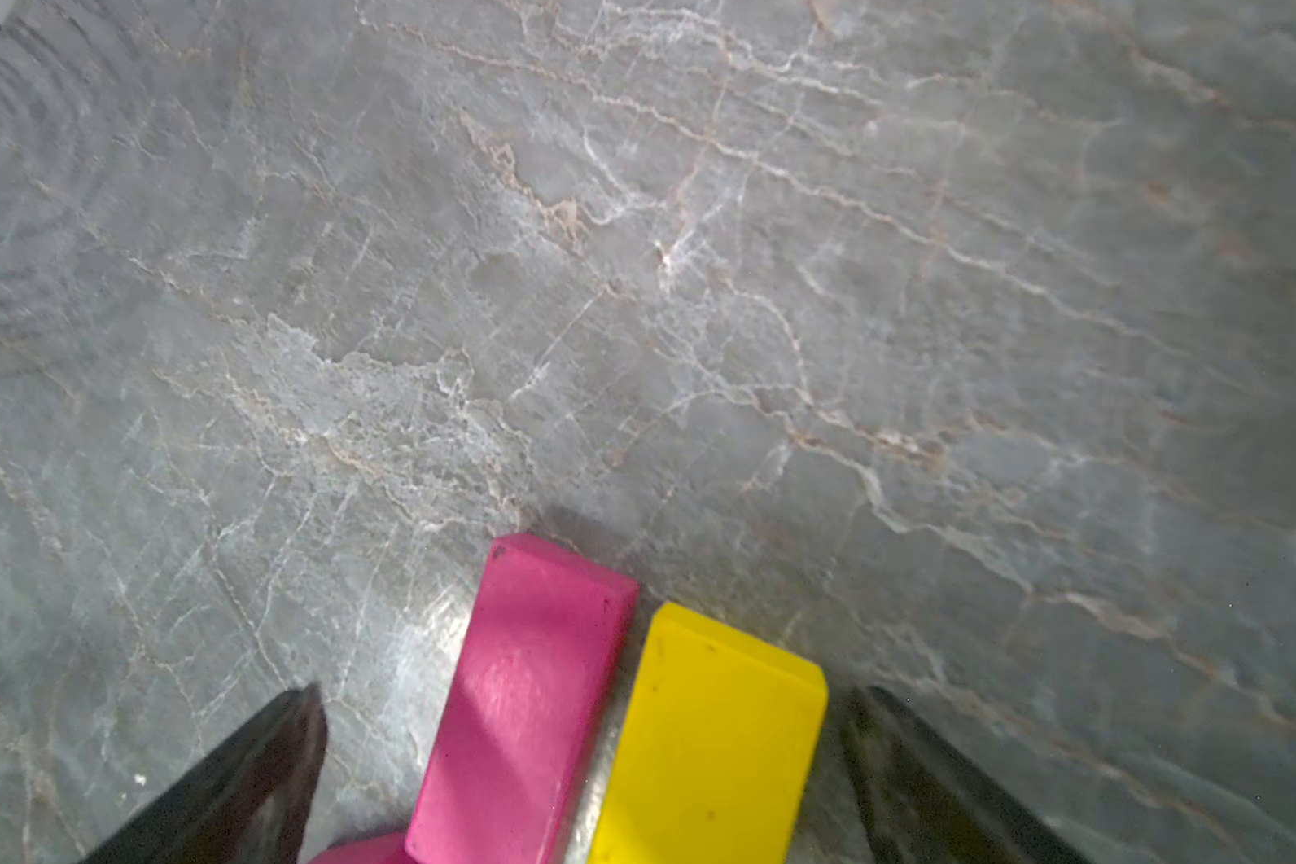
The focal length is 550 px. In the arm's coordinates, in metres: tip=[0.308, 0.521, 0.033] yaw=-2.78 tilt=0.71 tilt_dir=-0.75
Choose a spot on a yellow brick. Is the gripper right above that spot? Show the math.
Yellow brick: at (707, 754)
Where the gripper would land: (600, 703)
Gap right in the image ≈ 0.019 m
Gap up in the image ≈ -0.005 m
Image right, in the arm's axes = (cos(yaw), sin(yaw)) = (cos(-2.78), sin(-2.78)) = (-0.935, -0.354)
Image up, in the arm's axes = (-sin(yaw), cos(yaw)) = (0.354, -0.935)
Move = gap right × image right + gap up × image up = 0.019 × (-0.935, -0.354) + (-0.005) × (0.354, -0.935) = (-0.020, -0.002) m
New position = tip + move = (0.308, 0.521) + (-0.020, -0.002) = (0.288, 0.519) m
Distance to move = √((-0.020)² + (-0.002)²) = 0.02010 m
Lined up (within 0.02 m)? 0.02010 ≥ 0.02, so no
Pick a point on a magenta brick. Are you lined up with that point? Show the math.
Magenta brick: at (522, 712)
Where the gripper would land: (600, 703)
Gap right in the image ≈ -0.016 m
Gap up in the image ≈ -0.003 m
Image right, in the arm's axes = (cos(yaw), sin(yaw)) = (cos(-2.78), sin(-2.78)) = (-0.935, -0.354)
Image up, in the arm's axes = (-sin(yaw), cos(yaw)) = (0.354, -0.935)
Move = gap right × image right + gap up × image up = -0.016 × (-0.935, -0.354) + (-0.003) × (0.354, -0.935) = (0.014, 0.008) m
New position = tip + move = (0.308, 0.521) + (0.014, 0.008) = (0.322, 0.529) m
Distance to move = √(0.014² + 0.008²) = 0.016 m
Lined up (within 0.02 m)? 0.016 < 0.02, so yes
